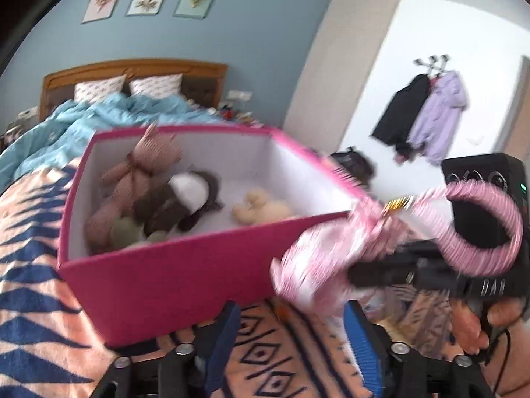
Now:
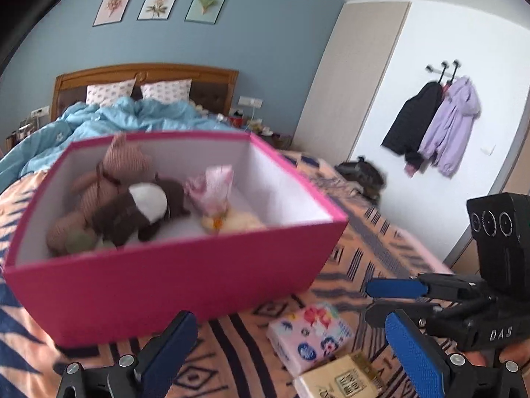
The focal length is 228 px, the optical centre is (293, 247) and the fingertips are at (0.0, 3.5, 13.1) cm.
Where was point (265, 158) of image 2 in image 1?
[287, 151]
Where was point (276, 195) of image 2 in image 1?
[302, 186]
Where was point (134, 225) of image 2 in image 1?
[176, 216]
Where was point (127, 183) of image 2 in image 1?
[160, 174]
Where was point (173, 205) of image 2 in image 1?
[210, 195]
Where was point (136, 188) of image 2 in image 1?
[176, 178]
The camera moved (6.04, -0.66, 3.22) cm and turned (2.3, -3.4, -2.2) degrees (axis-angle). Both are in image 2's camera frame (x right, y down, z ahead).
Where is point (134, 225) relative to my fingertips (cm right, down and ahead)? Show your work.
Match in image 1: (176, 216)
Lens distortion: too large to triangulate
Depth ~ 18.5 cm
Right of the camera ~ -15.8 cm
Down from the camera ~ -2.2 cm
Offset = (right, down, depth) - fingertips = (-15.8, -2.2, 18.5) - (0.0, 3.5, 13.1) = (-15.8, -5.7, 5.4) cm
Between the fingers? no
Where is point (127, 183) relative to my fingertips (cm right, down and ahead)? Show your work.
Match in image 1: (160, 174)
Lens distortion: too large to triangulate
Depth ~ 22.8 cm
Right of the camera ~ -21.5 cm
Down from the camera ~ -8.3 cm
Offset = (right, down, depth) - fingertips = (-21.5, -8.3, 22.8) - (0.0, 3.5, 13.1) = (-21.5, -11.8, 9.7) cm
Between the fingers? no
